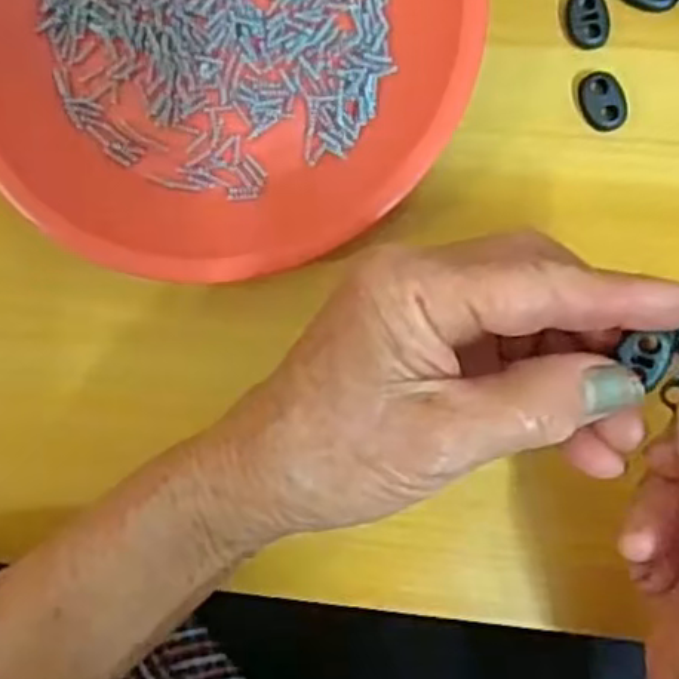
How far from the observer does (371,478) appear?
9.77 inches

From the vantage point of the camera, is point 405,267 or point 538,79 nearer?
point 405,267

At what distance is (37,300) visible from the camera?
1.125 feet

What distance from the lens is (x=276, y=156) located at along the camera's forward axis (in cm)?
33.8

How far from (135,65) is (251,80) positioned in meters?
0.045

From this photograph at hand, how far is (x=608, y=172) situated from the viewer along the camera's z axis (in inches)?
13.28

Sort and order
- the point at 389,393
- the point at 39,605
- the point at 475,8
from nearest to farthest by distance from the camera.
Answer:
the point at 389,393 → the point at 39,605 → the point at 475,8

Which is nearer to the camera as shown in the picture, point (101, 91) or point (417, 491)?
point (417, 491)

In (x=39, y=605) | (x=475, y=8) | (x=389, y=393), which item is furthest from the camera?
(x=475, y=8)

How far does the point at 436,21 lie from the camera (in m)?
0.319

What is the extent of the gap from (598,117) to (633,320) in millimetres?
109

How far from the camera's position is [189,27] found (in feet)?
1.094

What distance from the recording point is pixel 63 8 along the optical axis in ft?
1.097

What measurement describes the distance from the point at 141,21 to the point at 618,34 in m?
0.179

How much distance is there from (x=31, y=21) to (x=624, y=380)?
9.84 inches

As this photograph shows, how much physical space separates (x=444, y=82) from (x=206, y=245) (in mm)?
103

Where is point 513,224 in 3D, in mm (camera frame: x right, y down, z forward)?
(65, -43, 341)

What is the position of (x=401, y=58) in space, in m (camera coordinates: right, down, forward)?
(0.023, -0.104, 0.329)

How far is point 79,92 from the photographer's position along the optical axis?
1.113 feet

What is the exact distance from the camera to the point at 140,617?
0.283 m

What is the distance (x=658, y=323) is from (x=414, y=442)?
77mm

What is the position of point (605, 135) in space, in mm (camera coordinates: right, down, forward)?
(98, -76, 336)

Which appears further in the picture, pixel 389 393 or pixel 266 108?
pixel 266 108
